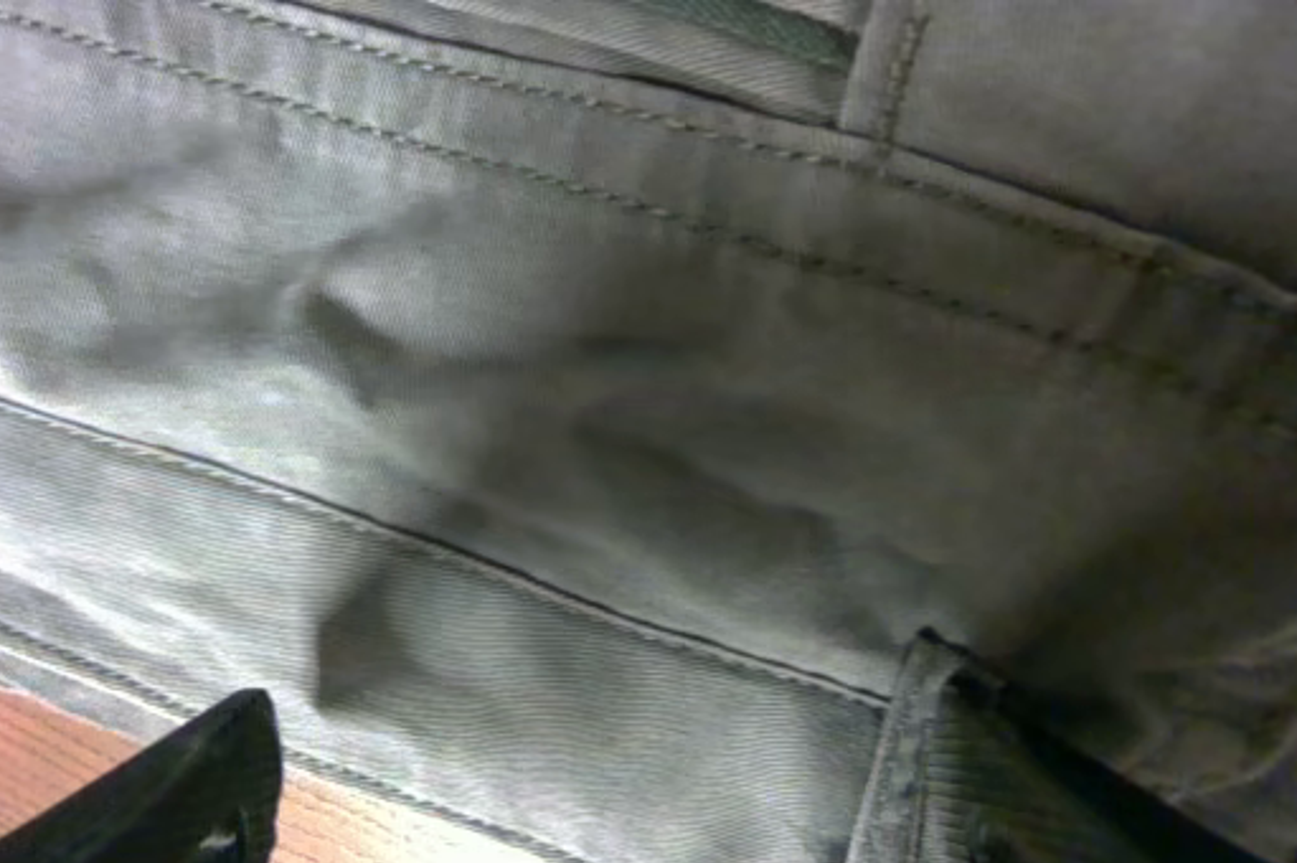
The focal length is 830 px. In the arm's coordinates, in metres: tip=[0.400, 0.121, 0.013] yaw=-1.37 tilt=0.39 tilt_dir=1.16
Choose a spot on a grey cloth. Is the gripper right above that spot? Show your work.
Grey cloth: pixel (483, 394)
Where the gripper would land: (655, 656)
Offset right in the picture ≈ -0.023 m
Offset up in the picture ≈ 0.038 m
Picture right, in the arm's axes = (cos(yaw), sin(yaw)) = (cos(-1.37), sin(-1.37)) = (0.199, -0.980)
Picture up, in the arm's axes = (-sin(yaw), cos(yaw)) = (0.980, 0.199)
Move = offset right × picture right + offset up × picture up = -0.023 × (0.199, -0.980) + 0.038 × (0.980, 0.199) = (0.033, 0.030) m
Target = tip + move = (0.400, 0.121) + (0.033, 0.030) = (0.433, 0.151) m
Length of the move = √(0.033² + 0.030²) = 0.045 m
Lined up (within 0.02 m)? 0.045 ≥ 0.02, so no
